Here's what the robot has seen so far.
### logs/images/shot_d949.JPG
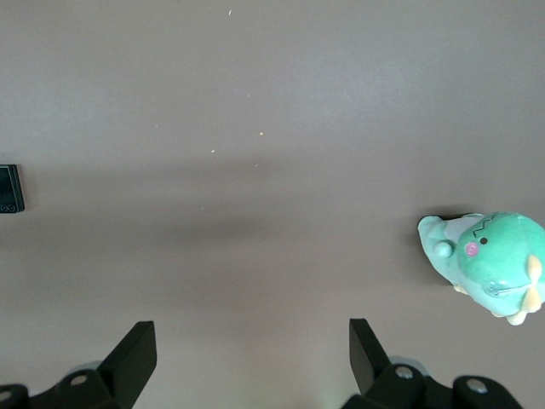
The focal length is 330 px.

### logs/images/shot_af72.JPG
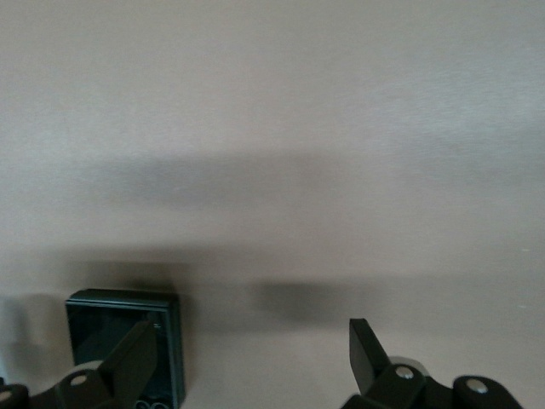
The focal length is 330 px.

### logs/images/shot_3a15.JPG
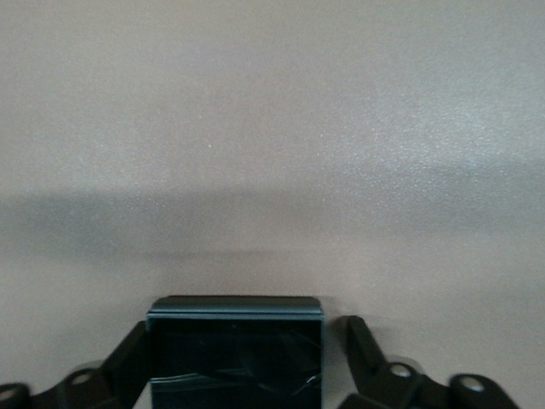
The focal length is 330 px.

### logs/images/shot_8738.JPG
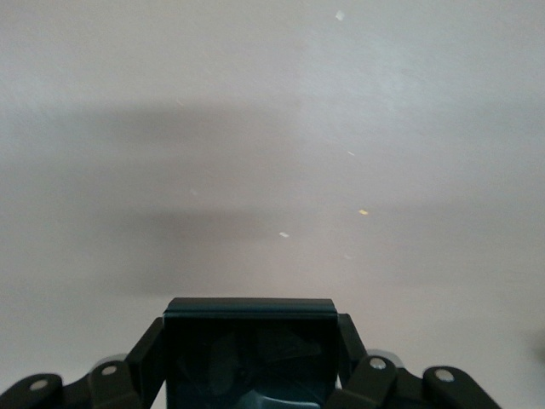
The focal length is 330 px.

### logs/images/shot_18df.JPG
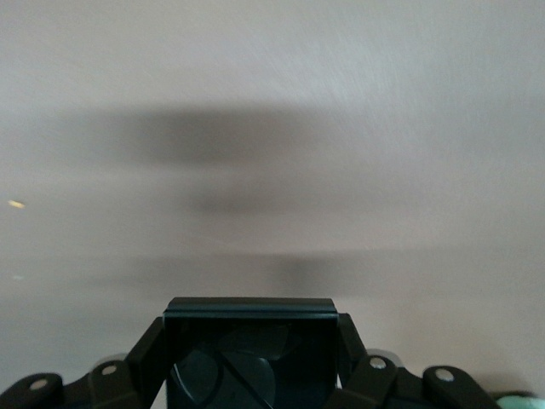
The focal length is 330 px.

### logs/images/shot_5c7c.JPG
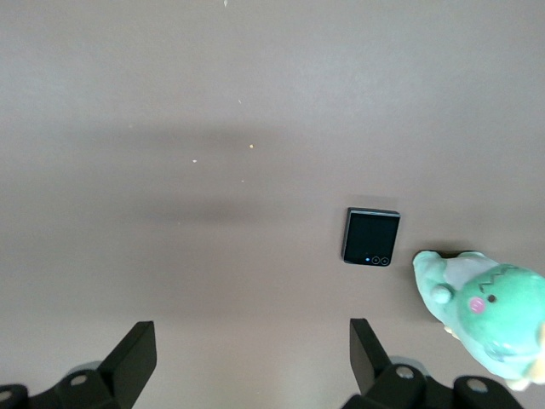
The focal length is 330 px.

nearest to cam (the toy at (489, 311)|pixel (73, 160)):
toy at (489, 311)
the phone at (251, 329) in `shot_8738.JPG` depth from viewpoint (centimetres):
13.5
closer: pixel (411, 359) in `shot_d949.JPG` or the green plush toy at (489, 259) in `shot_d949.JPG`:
green plush toy at (489, 259) in `shot_d949.JPG`
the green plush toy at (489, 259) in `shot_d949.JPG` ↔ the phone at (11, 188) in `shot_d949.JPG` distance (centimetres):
72.5
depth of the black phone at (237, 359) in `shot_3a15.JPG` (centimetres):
13.0
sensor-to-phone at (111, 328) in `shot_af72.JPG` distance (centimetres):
20.6
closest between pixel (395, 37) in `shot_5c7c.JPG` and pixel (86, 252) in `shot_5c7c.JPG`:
pixel (395, 37) in `shot_5c7c.JPG`
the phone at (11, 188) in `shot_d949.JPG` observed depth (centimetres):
55.6
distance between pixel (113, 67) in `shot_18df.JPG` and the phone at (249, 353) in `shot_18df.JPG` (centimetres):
16.0
